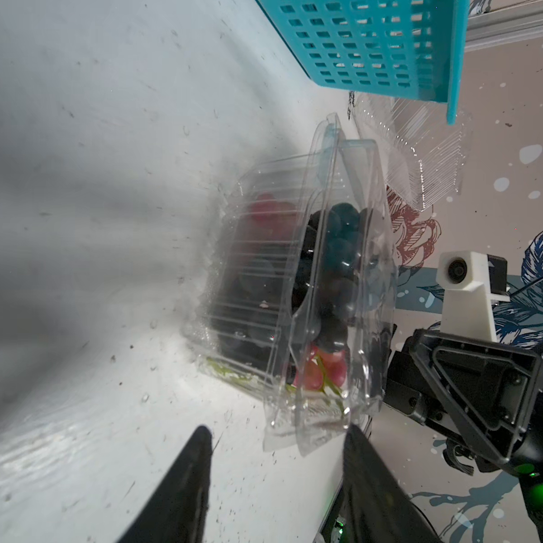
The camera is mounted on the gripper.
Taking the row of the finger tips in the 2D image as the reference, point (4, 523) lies below it.
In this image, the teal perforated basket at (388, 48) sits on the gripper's right.
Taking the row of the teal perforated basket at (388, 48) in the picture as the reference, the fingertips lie below it.
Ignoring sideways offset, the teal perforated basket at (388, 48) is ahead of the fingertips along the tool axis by 5.7 inches.
